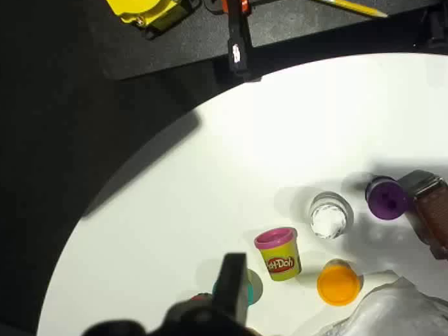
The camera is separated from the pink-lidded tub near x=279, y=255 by 57.8 cm.
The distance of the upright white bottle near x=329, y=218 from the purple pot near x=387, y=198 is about 7.8 cm.
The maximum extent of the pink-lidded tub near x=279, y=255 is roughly 6.6 cm.
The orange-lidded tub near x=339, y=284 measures 5.2 cm across.
